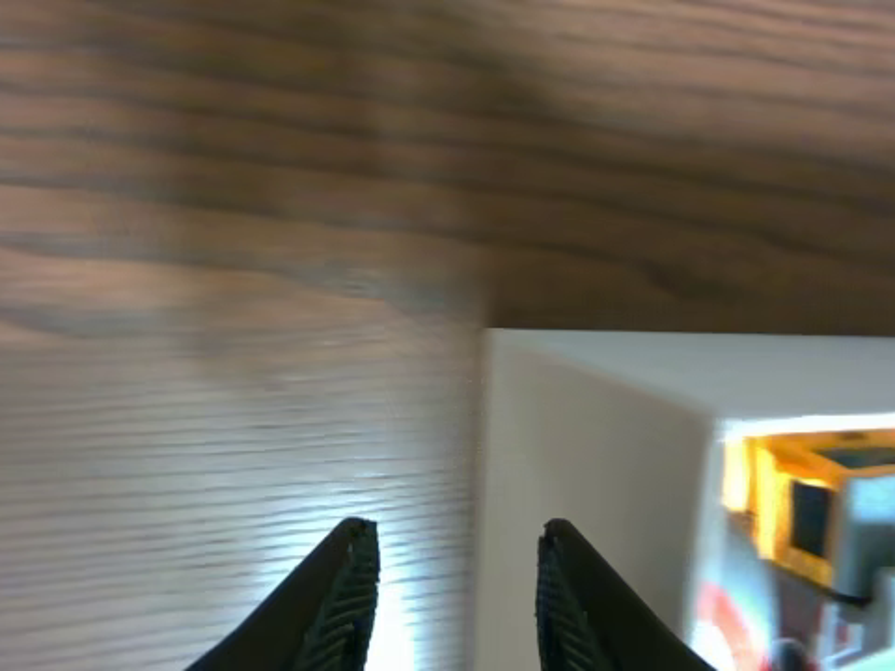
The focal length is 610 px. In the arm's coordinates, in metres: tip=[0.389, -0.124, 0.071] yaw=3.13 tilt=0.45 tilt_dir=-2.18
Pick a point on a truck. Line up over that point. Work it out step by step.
Truck: pixel (864, 586)
Going straight down, the gripper lands at: (368, 429)
Error right in the image ≈ 0.099 m
Error up in the image ≈ -0.025 m
Image right, in the arm's axes = (cos(yaw), sin(yaw)) = (cos(3.13), sin(3.13)) = (-1.000, 0.012)
Image up, in the arm's axes = (-sin(yaw), cos(yaw)) = (-0.012, -1.000)
Move = error right × image right + error up × image up = 0.099 × (-1.000, 0.012) + (-0.025) × (-0.012, -1.000) = (-0.099, 0.026) m
New position = tip + move = (0.389, -0.124) + (-0.099, 0.026) = (0.290, -0.098) m
Distance to move = √((-0.099)² + 0.026²) = 0.102 m
Lined up before the move (within 0.02 m)? 0.102 ≥ 0.02, so no
